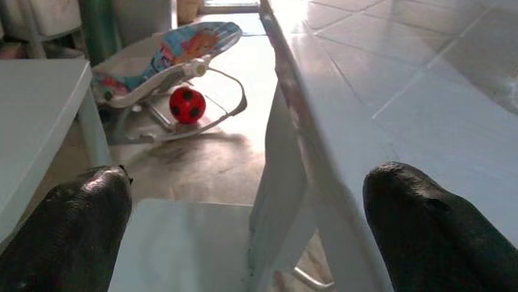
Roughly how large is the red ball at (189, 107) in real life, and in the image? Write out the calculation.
Physical size ≈ 14.8 cm
Edge pixels: (171, 94), (201, 116)
Size in pixels = sqrt((201 - 171)^2 + (116 - 94)^2) = 37 px
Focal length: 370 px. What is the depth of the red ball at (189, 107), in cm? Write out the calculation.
Depth = focal length * physical size / size in pixels = 370 * 14.8 / 37 = 148.0 cm
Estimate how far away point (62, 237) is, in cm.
6.6
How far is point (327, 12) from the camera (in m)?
0.416
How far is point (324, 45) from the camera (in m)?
0.326
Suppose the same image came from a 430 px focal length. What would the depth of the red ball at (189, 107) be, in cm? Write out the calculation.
Depth = focal length * physical size / size in pixels = 430 * 14.8 / 37 = 172.0 cm
